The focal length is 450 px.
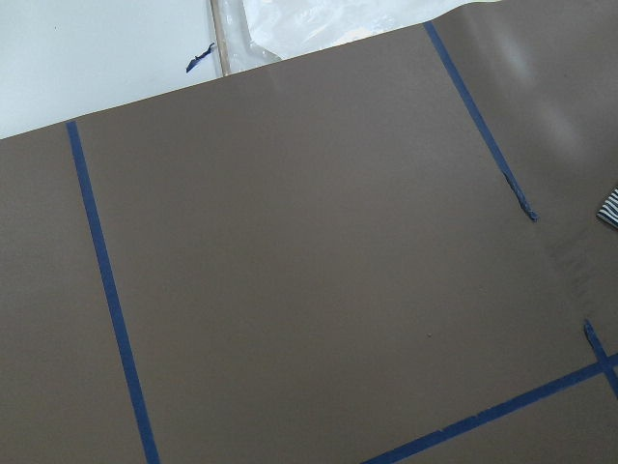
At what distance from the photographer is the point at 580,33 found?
517mm

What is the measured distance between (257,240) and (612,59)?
0.45 meters

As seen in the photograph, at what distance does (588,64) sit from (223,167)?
0.42 m

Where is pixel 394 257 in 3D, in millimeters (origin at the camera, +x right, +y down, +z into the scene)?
(81, 22, 429)

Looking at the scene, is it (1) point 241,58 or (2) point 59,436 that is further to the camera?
(1) point 241,58

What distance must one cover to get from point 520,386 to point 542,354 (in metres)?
0.04

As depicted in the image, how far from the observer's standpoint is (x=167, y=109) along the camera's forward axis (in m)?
0.46

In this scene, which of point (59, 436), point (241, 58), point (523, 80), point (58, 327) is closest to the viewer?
point (59, 436)

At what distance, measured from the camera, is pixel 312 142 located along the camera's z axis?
1.510 feet

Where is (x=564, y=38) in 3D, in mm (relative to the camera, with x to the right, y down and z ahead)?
(293, -226, 514)

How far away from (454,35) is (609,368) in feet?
1.24

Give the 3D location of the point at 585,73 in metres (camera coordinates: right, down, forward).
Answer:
(0.310, -0.180, 0.501)

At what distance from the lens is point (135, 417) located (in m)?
0.38

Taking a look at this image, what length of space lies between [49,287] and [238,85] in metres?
0.27

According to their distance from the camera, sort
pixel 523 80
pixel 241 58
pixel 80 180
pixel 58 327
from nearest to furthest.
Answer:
pixel 58 327 < pixel 80 180 < pixel 523 80 < pixel 241 58

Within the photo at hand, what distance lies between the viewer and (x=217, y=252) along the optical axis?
422mm

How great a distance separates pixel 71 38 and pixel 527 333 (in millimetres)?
646

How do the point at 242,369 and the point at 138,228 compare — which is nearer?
the point at 242,369

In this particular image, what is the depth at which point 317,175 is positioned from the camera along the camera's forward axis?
1.475ft

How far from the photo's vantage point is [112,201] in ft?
1.42

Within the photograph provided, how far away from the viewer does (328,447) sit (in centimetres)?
37.8

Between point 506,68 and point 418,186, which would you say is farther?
point 506,68

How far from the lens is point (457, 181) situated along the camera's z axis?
0.46m
